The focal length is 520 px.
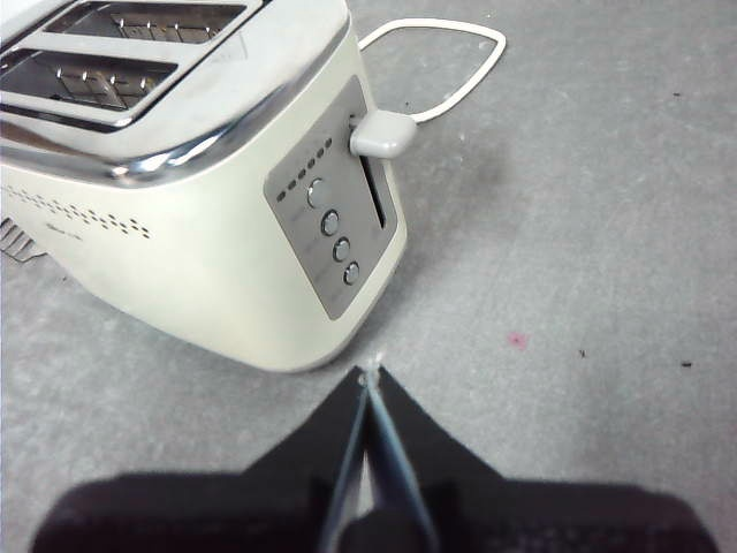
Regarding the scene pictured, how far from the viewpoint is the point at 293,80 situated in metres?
0.219

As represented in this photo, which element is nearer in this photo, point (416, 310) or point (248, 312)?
point (248, 312)

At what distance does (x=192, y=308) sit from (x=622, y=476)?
0.236 m

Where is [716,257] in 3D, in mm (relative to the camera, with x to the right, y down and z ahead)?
(207, -11, 318)

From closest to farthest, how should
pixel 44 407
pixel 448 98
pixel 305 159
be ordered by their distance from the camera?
pixel 305 159, pixel 44 407, pixel 448 98

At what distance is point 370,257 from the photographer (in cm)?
30.9

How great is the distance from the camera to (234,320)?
0.903ft

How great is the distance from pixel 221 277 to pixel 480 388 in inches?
6.29

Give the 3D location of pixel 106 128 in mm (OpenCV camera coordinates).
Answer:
(-111, -60, 214)

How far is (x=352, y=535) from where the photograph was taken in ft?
0.339

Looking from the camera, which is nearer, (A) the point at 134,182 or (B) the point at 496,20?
(A) the point at 134,182

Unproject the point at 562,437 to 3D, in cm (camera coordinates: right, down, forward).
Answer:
(9.8, 8.6, 27.6)

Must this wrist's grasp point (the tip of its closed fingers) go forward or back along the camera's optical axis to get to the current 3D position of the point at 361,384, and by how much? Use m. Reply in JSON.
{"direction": "back", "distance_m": 0.018}

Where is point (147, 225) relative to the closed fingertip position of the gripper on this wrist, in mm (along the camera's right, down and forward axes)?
(-97, -47, 88)

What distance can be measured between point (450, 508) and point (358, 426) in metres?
0.042

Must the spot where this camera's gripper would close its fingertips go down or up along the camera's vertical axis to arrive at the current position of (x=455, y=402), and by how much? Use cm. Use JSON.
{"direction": "down", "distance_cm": 4.8}

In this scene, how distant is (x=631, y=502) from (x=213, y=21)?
0.972ft

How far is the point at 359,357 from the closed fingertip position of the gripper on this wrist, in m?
0.202

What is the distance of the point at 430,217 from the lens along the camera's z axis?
39.6 cm

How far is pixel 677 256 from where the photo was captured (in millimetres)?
325

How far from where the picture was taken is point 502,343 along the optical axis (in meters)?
0.316

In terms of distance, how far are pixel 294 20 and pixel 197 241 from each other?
11.2cm

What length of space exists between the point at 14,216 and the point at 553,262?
0.337 meters

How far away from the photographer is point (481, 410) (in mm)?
294

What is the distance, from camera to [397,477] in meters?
0.088

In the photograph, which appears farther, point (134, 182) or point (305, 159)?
point (305, 159)

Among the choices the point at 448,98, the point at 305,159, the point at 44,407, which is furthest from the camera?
the point at 448,98
